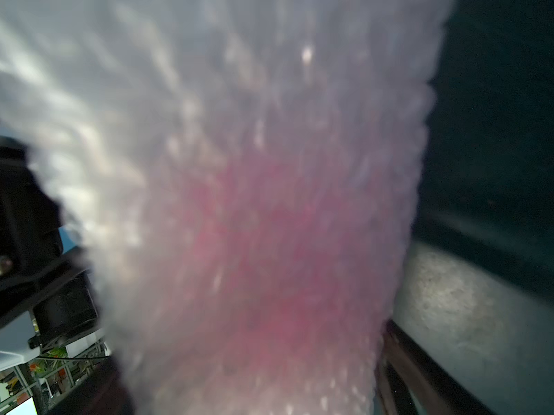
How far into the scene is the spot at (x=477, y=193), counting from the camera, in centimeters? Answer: about 10.0 centimeters
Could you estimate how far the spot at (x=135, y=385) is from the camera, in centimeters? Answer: about 7.9 centimeters
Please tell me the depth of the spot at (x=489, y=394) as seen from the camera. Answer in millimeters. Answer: about 116 millimeters
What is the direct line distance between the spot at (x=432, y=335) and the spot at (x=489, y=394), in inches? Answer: about 1.1 inches
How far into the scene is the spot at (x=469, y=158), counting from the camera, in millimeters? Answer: about 99 millimeters
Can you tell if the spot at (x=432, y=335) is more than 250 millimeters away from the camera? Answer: no
